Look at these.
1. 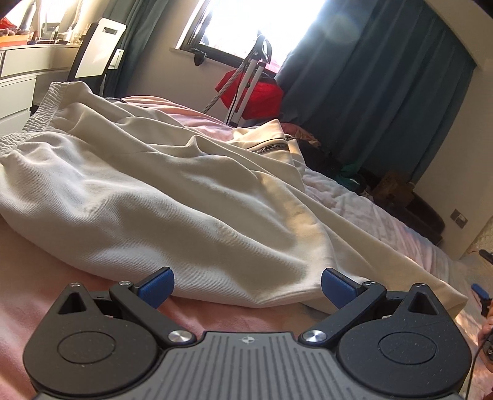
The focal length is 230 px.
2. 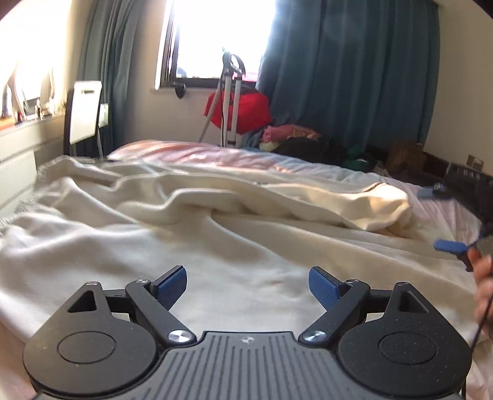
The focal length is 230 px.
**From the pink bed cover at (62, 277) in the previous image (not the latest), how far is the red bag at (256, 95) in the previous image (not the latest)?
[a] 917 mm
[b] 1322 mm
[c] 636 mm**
[b]

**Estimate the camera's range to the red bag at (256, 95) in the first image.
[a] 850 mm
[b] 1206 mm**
[b]

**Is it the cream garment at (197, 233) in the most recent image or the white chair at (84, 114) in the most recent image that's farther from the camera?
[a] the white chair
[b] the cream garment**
[a]

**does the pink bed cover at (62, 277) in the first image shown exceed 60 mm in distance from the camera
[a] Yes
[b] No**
[a]

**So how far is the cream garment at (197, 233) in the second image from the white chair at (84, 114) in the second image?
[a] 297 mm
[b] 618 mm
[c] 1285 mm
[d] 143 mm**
[c]

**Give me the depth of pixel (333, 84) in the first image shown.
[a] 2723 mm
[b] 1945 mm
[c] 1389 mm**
[c]

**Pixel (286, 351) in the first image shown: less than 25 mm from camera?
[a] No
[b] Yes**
[a]

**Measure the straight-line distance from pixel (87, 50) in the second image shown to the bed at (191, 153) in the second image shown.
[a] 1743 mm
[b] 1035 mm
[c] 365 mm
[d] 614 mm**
[a]

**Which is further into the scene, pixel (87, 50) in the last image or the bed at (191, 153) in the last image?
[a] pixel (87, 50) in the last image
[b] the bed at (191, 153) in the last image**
[a]

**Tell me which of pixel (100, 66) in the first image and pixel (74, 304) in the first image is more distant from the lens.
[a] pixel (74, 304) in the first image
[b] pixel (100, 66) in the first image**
[b]

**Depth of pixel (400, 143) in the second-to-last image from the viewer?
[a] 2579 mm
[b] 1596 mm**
[b]

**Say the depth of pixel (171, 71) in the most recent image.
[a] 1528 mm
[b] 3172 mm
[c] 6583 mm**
[a]

